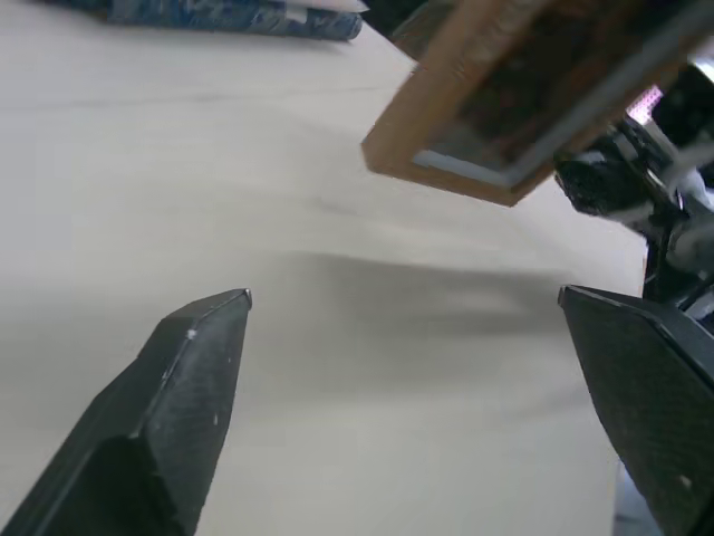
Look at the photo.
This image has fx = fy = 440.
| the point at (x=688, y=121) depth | 27.4 centimeters. |
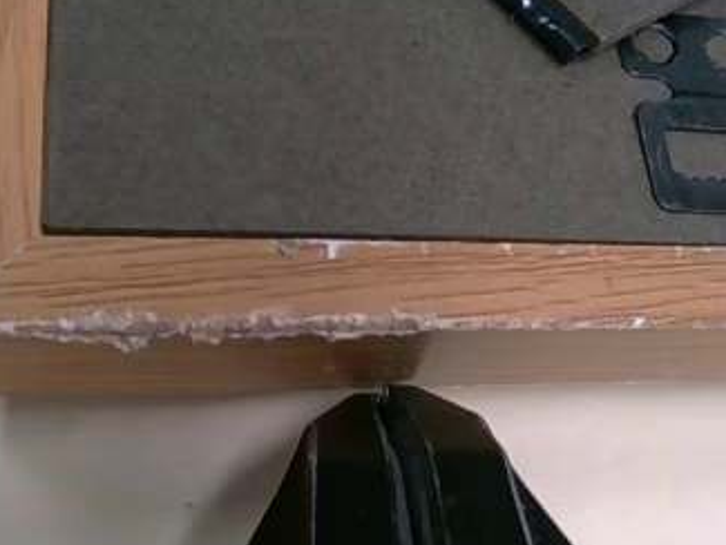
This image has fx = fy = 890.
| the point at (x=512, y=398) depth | 10.8 centimeters. |
